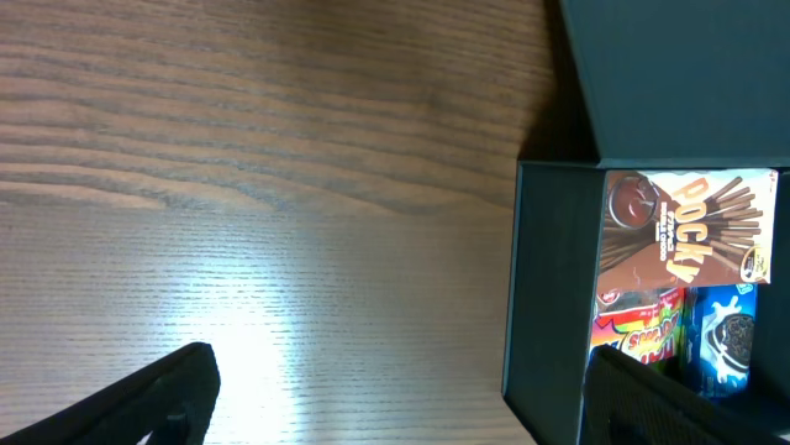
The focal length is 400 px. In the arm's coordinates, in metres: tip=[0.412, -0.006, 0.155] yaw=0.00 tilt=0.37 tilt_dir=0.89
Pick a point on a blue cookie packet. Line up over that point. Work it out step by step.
Blue cookie packet: pixel (720, 309)
Going straight down, the gripper lands at: (334, 233)
Gap right in the image ≈ 0.266 m
Gap up in the image ≈ -0.056 m
Image right, in the arm's axes = (cos(yaw), sin(yaw)) = (cos(0.00), sin(0.00)) = (1.000, 0.000)
Image up, in the arm's axes = (-sin(yaw), cos(yaw)) = (0.000, 1.000)
Move = gap right × image right + gap up × image up = 0.266 × (1.000, 0.000) + (-0.056) × (0.000, 1.000) = (0.266, -0.056) m
New position = tip + move = (0.412, -0.006) + (0.266, -0.056) = (0.678, -0.062) m
Length of the move = √(0.266² + (-0.056)²) = 0.272 m
Lined up already (within 0.02 m)? 0.272 ≥ 0.02, so no
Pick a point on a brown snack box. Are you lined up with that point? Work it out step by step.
Brown snack box: pixel (686, 236)
Going straight down, the gripper lands at: (334, 233)
Gap right in the image ≈ 0.206 m
Gap up in the image ≈ 0.003 m
Image right, in the arm's axes = (cos(yaw), sin(yaw)) = (cos(0.00), sin(0.00)) = (1.000, 0.000)
Image up, in the arm's axes = (-sin(yaw), cos(yaw)) = (0.000, 1.000)
Move = gap right × image right + gap up × image up = 0.206 × (1.000, 0.000) + 0.003 × (0.000, 1.000) = (0.206, 0.003) m
New position = tip + move = (0.412, -0.006) + (0.206, 0.003) = (0.618, -0.003) m
Length of the move = √(0.206² + 0.003²) = 0.206 m
Lined up (within 0.02 m)? 0.206 ≥ 0.02, so no
